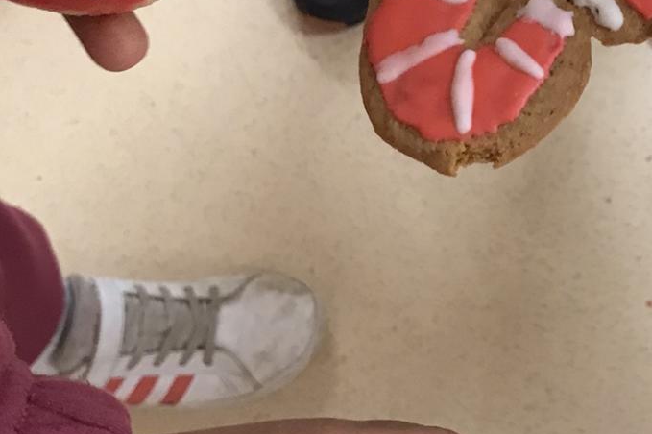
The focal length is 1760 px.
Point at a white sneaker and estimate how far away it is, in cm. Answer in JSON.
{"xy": [185, 336], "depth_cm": 112.6}
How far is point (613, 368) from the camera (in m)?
1.147
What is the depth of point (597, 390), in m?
1.141
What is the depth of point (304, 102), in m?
1.228
